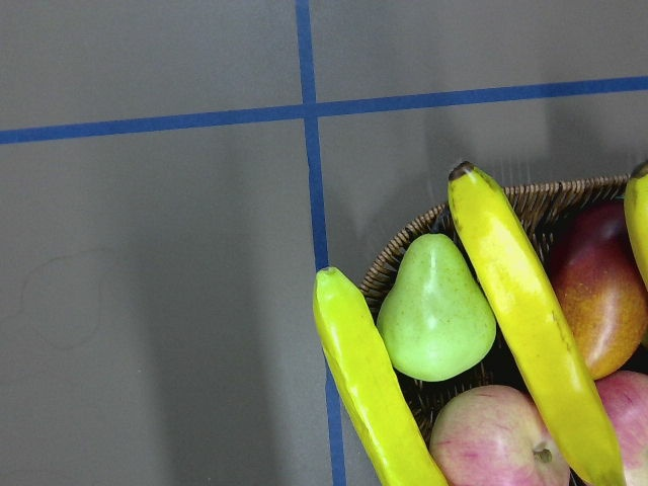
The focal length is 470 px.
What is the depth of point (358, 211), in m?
0.35
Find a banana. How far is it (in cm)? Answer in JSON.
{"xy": [509, 270], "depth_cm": 27.6}
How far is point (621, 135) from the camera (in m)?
0.34
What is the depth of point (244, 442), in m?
0.36
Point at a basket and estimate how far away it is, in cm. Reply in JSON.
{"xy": [543, 207], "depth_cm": 31.9}
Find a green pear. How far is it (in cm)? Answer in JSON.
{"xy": [437, 324], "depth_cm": 27.8}
